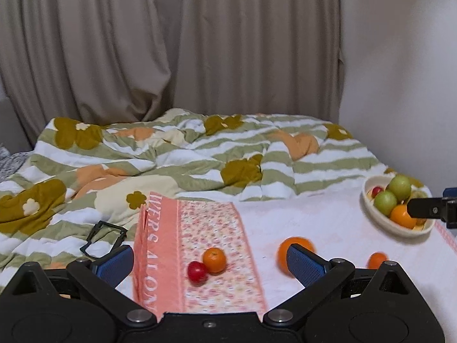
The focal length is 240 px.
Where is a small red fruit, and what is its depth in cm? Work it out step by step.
Position in the image: (197, 271)
Edges: (187, 276), (206, 267)
Size in the image = √((206 − 187)² + (276 − 267)²) = 21 px
Physical size ≈ 2.9 cm
Depth = focal length × physical size ÷ size in the image = 240 × 2.9 ÷ 21 = 33.1 cm
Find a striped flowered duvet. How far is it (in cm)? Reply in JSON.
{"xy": [178, 154], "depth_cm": 94.6}
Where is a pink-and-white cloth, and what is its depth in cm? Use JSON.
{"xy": [210, 225], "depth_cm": 42.4}
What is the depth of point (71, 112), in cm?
121.9
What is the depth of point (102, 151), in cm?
91.6
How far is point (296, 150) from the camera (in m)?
0.966
